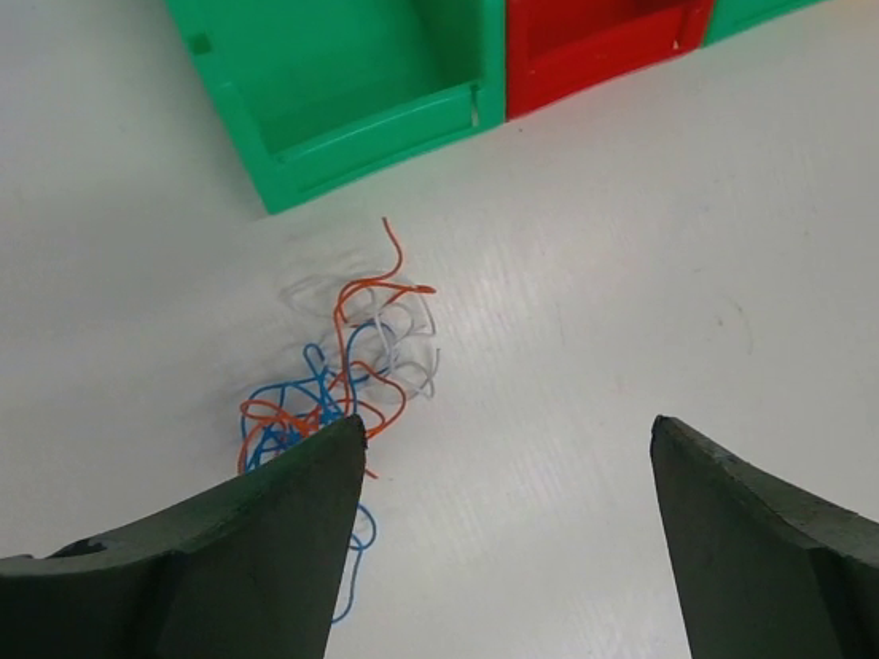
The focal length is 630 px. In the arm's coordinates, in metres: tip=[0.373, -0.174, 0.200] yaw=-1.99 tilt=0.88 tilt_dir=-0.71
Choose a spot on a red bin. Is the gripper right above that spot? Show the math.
Red bin: pixel (625, 29)
Spot straight below the gripper: (391, 372)
Error right in the picture ≈ 0.107 m
Error up in the picture ≈ 0.168 m
Picture right, in the arm's axes = (cos(yaw), sin(yaw)) = (cos(-1.99), sin(-1.99)) = (-0.407, -0.913)
Picture up, in the arm's axes = (-sin(yaw), cos(yaw)) = (0.913, -0.407)
Move = error right × picture right + error up × picture up = 0.107 × (-0.407, -0.913) + 0.168 × (0.913, -0.407) = (0.110, -0.166) m
New position = tip + move = (0.373, -0.174) + (0.110, -0.166) = (0.483, -0.340) m
Distance to move = √(0.110² + (-0.166)²) = 0.199 m
Lined up (within 0.02 m)? 0.199 ≥ 0.02, so no
